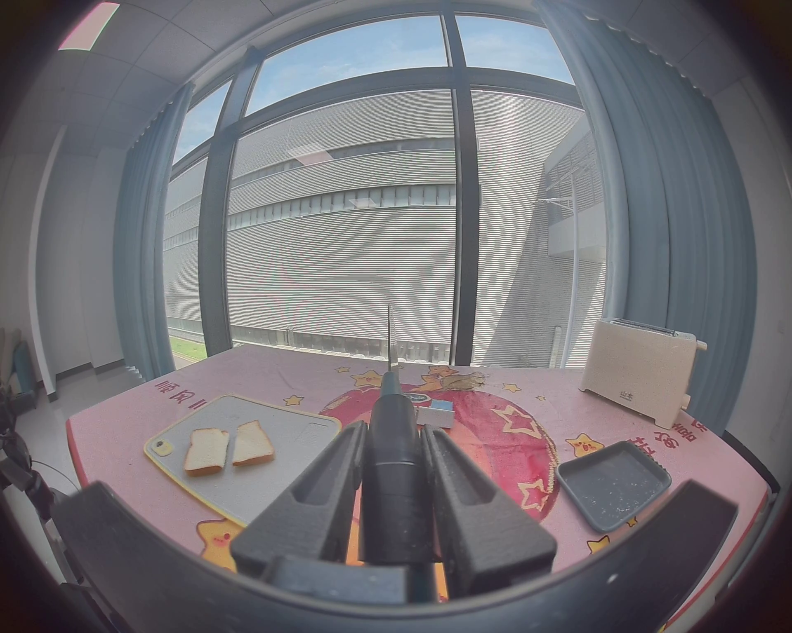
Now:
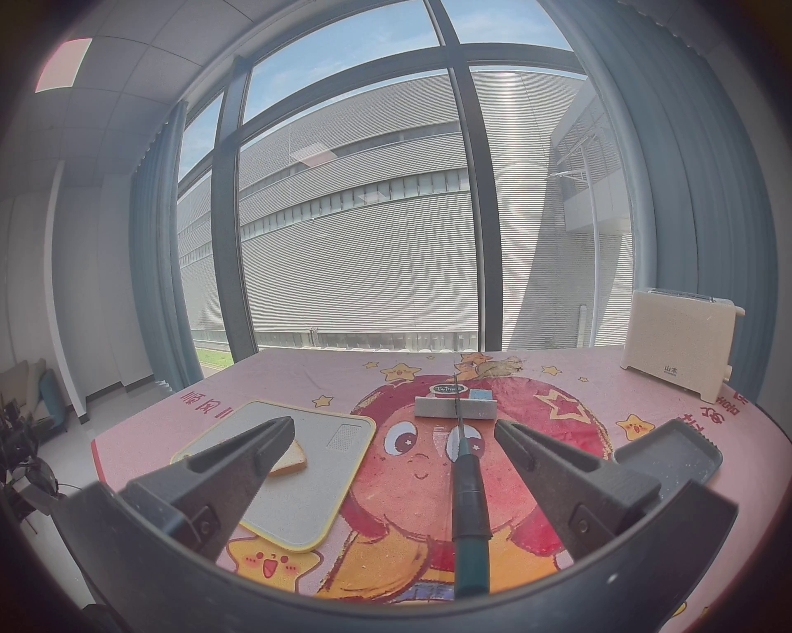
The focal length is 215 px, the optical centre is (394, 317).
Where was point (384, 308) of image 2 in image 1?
[362, 313]
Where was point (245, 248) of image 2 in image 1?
[230, 238]
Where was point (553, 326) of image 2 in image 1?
[523, 344]
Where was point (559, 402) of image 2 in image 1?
[514, 417]
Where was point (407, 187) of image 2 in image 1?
[398, 196]
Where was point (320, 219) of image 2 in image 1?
[308, 218]
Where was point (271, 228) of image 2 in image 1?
[258, 221]
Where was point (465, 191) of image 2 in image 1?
[453, 206]
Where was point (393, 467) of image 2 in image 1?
hidden
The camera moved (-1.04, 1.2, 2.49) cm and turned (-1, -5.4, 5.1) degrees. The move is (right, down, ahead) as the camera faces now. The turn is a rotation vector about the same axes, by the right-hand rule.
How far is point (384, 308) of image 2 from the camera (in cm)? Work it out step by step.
Match in image 1: (362, 313)
Lens distortion: small
Without the rotation = (362, 313) rotated by (1, 5.4, -5.1) degrees = (382, 311)
Disparity in y = 311 - 308 = 3 px, too small to triangulate
Depth ≈ 100.3 cm
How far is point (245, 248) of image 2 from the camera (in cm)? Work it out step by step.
Match in image 1: (230, 238)
Lens distortion: too large to triangulate
Depth ≈ 117.6 cm
